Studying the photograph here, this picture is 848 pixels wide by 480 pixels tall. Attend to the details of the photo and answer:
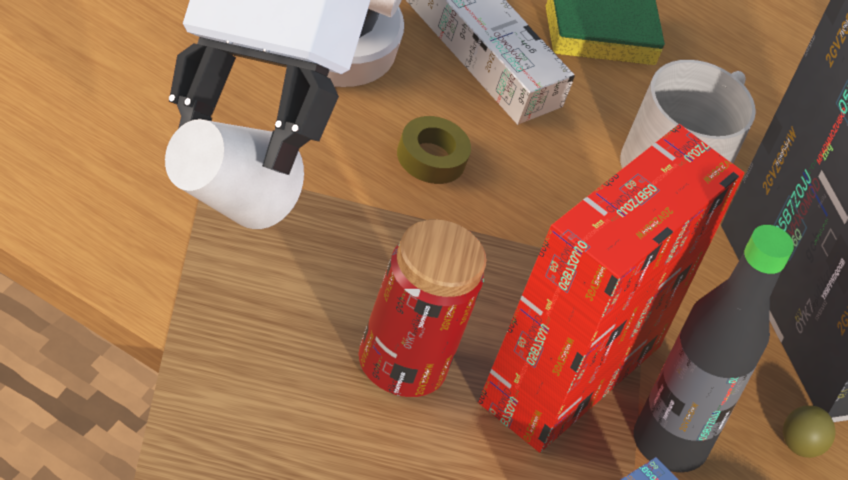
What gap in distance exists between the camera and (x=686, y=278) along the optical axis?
1943mm

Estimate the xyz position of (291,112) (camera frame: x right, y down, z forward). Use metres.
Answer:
(-0.093, -0.089, 1.818)

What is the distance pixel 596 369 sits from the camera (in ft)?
6.220

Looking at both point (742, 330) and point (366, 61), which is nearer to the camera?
point (742, 330)

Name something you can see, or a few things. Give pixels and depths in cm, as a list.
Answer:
- sponge [606,29]: 221.5 cm
- ball [809,431]: 195.5 cm

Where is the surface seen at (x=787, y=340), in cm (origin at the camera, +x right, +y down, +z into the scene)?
(28.7, 7.9, 204.7)

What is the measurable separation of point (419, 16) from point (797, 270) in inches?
16.13

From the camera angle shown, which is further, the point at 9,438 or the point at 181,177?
the point at 9,438

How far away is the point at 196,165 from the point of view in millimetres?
1809

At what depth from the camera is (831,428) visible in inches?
77.26

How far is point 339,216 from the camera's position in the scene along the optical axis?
6.668 feet

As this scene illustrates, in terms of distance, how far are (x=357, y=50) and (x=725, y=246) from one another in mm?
340

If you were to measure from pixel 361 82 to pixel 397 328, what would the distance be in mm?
323

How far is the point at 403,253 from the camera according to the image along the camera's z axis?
1.842 meters

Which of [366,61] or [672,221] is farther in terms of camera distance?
[366,61]

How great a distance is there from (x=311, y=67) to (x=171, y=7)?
14.22 inches

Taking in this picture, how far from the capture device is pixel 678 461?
6.339 feet

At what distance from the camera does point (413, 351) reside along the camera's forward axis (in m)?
1.881
